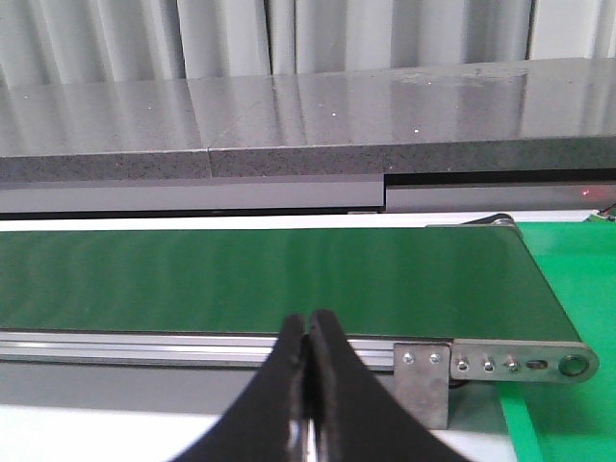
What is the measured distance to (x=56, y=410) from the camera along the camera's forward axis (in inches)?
13.97

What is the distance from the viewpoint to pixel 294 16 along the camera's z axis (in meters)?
1.113

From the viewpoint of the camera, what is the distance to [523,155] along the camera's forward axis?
0.553m

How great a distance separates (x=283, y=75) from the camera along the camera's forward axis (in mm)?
1122

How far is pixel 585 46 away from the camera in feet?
3.502

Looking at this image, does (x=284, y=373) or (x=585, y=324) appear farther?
(x=585, y=324)

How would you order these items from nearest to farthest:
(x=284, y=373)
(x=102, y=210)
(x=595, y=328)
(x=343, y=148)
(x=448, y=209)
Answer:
(x=284, y=373), (x=595, y=328), (x=343, y=148), (x=448, y=209), (x=102, y=210)

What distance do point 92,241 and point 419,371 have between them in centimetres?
31.8

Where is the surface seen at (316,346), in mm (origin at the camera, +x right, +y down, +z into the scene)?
(2, 25, 94)

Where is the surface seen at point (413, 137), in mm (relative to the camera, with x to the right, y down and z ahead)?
(135, -103, 589)

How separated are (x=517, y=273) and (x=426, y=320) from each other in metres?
0.090

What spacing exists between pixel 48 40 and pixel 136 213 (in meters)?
0.858

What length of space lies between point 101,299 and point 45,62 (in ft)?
3.928

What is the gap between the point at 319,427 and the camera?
93mm

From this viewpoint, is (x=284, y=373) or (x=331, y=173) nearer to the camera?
(x=284, y=373)

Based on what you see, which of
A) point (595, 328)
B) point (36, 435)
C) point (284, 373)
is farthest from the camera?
point (595, 328)

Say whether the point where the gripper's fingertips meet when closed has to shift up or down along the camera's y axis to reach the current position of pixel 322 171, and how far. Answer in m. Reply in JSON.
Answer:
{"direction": "up", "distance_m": 0.092}

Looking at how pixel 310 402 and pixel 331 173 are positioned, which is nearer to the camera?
pixel 310 402

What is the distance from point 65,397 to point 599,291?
1.504 feet

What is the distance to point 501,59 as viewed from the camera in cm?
112.6

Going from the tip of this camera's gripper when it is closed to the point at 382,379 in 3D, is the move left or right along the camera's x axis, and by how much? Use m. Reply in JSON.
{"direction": "right", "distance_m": 0.050}

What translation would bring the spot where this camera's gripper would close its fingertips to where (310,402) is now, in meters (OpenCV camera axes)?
(-0.002, 0.003, -0.024)

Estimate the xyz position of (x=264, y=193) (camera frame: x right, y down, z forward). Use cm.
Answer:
(-5.4, -3.4, 62.9)

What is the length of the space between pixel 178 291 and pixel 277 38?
3.016ft

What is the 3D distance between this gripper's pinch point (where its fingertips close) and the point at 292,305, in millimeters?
217

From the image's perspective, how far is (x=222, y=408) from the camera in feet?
1.132

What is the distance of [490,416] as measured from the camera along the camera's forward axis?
32.1 centimetres
